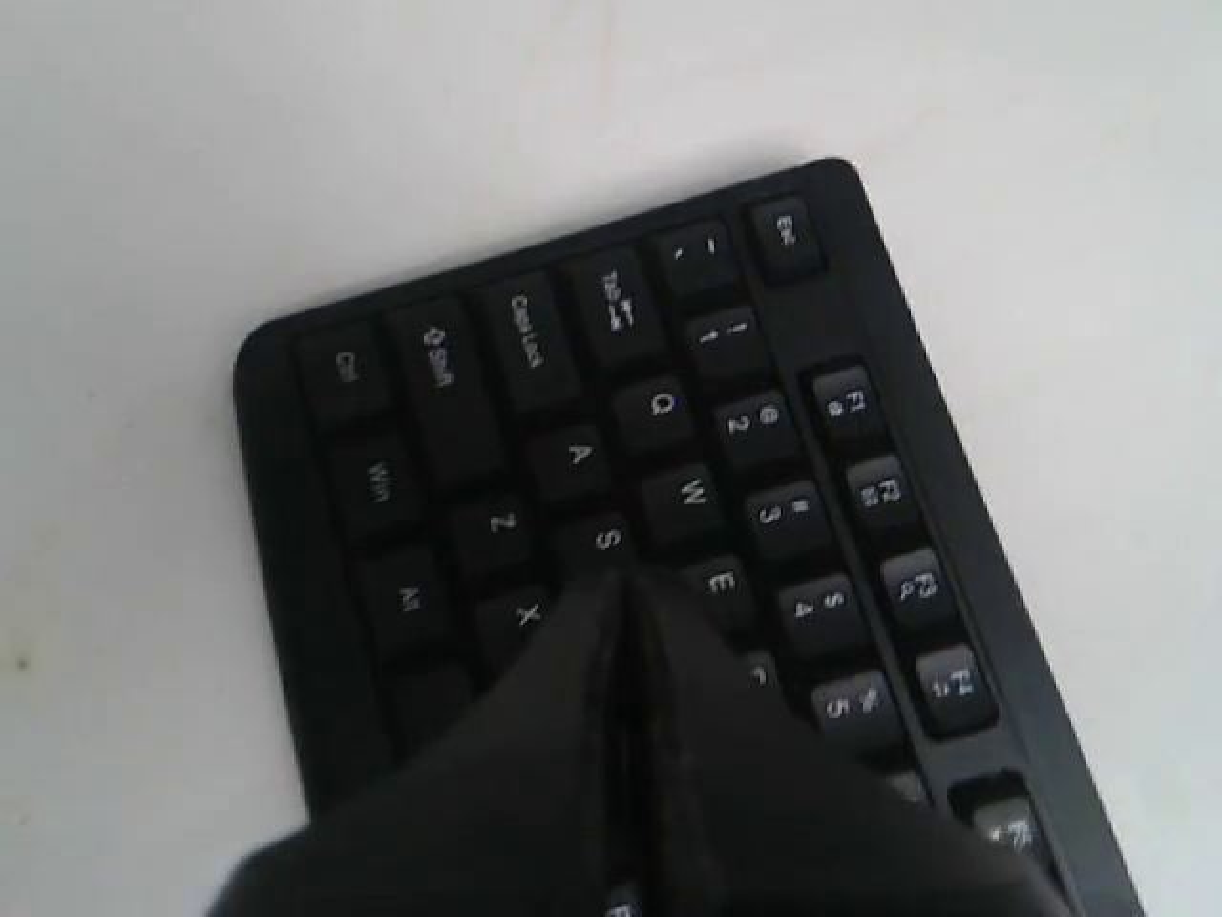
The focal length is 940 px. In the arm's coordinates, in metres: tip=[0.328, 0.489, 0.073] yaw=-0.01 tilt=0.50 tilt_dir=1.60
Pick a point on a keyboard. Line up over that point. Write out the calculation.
Keyboard: pixel (690, 386)
Going straight down, the gripper lands at: (616, 633)
Error right in the image ≈ 0.013 m
Error up in the image ≈ 0.050 m
Image right, in the arm's axes = (cos(yaw), sin(yaw)) = (cos(-0.01), sin(-0.01)) = (1.000, -0.010)
Image up, in the arm's axes = (-sin(yaw), cos(yaw)) = (0.010, 1.000)
Move = error right · image right + error up · image up = 0.013 · (1.000, -0.010) + 0.050 · (0.010, 1.000) = (0.013, 0.050) m
Goal = tip + move = (0.328, 0.489) + (0.013, 0.050) = (0.341, 0.539) m
Length of the move = √(0.013² + 0.050²) = 0.052 m
Already lined up (within 0.02 m)? 0.052 ≥ 0.02, so no
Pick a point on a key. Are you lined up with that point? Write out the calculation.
Key: pixel (430, 333)
Going straight down, the gripper lands at: (616, 633)
Error right in the image ≈ -0.040 m
Error up in the image ≈ 0.061 m
Image right, in the arm's axes = (cos(yaw), sin(yaw)) = (cos(-0.01), sin(-0.01)) = (1.000, -0.010)
Image up, in the arm's axes = (-sin(yaw), cos(yaw)) = (0.010, 1.000)
Move = error right · image right + error up · image up = -0.040 · (1.000, -0.010) + 0.061 · (0.010, 1.000) = (-0.039, 0.061) m
Goal = tip + move = (0.328, 0.489) + (-0.039, 0.061) = (0.289, 0.550) m
Length of the move = √((-0.039)² + 0.061²) = 0.072 m
Lined up (within 0.02 m)? 0.072 ≥ 0.02, so no
